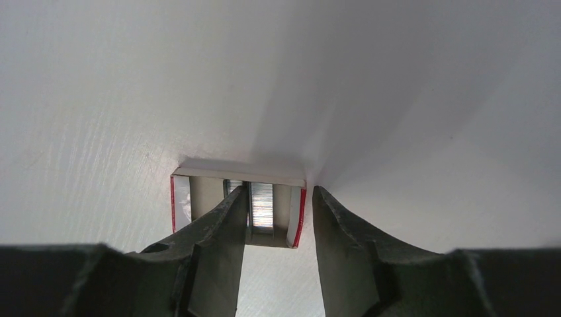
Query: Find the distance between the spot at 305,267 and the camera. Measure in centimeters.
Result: ~17.1 cm
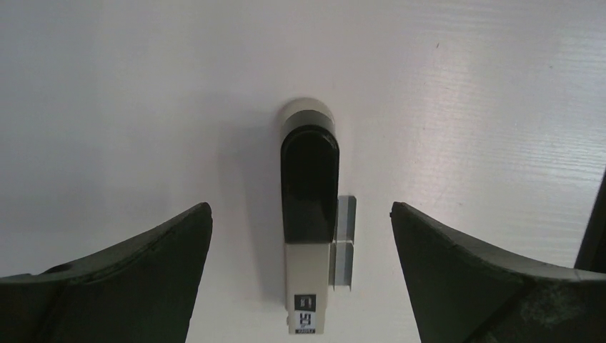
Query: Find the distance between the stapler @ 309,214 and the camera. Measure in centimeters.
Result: ~15.5 cm
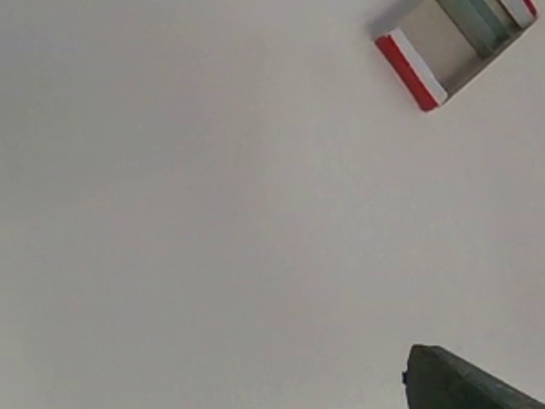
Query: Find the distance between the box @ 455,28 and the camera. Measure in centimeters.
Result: ~35.2 cm
